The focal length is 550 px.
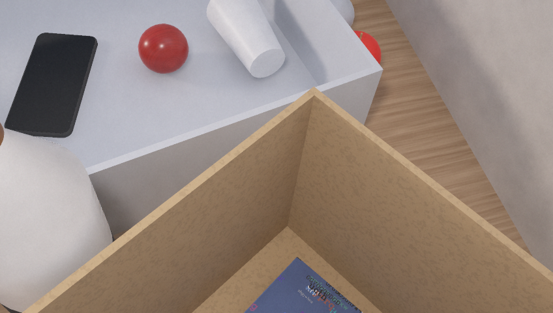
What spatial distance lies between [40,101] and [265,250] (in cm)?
31.3

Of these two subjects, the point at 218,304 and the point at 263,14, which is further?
the point at 263,14

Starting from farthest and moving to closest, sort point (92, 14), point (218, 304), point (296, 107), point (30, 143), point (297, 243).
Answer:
1. point (92, 14)
2. point (297, 243)
3. point (218, 304)
4. point (296, 107)
5. point (30, 143)

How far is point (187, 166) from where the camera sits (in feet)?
1.733

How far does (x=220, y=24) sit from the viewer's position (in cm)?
67.7

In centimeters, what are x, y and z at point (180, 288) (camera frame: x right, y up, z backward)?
(-7.9, -10.9, -45.6)

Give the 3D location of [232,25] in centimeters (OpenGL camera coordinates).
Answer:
(-5.3, 15.7, -66.3)

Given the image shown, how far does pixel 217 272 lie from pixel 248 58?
0.867 ft

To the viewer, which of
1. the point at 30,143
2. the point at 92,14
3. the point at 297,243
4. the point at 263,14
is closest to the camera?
the point at 30,143

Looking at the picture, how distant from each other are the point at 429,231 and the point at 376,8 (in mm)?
465

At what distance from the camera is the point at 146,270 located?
1.243ft

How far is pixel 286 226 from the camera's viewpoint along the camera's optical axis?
1.912 ft

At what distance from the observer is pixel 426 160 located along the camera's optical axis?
64.6 cm

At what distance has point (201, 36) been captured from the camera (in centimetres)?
72.2

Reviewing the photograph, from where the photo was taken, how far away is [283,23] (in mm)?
723

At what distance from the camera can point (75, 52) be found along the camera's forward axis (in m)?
0.680

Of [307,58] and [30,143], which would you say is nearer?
[30,143]

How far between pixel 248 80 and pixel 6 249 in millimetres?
431

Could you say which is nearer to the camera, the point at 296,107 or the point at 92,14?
the point at 296,107

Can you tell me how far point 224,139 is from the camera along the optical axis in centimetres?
52.0

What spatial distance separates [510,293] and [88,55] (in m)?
0.540

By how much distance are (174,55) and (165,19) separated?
11.2 cm

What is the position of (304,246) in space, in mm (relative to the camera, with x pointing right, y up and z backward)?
(29, -93, -572)
